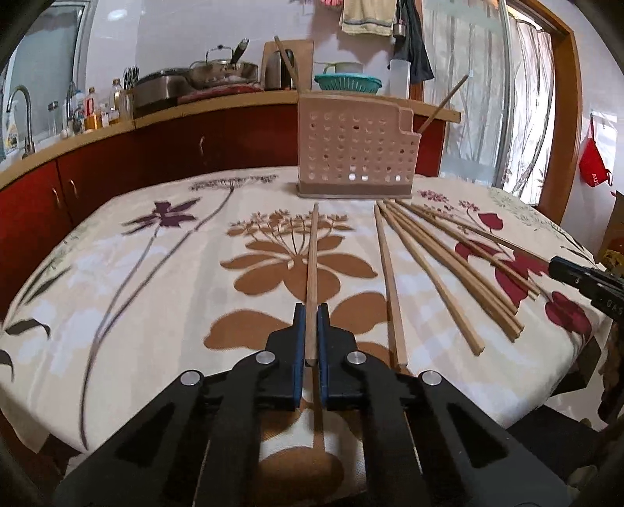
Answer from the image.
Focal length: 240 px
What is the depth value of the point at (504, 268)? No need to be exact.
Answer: 190 millimetres
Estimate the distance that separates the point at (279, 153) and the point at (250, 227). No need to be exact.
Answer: 505 millimetres
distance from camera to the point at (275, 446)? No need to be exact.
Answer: 82 millimetres
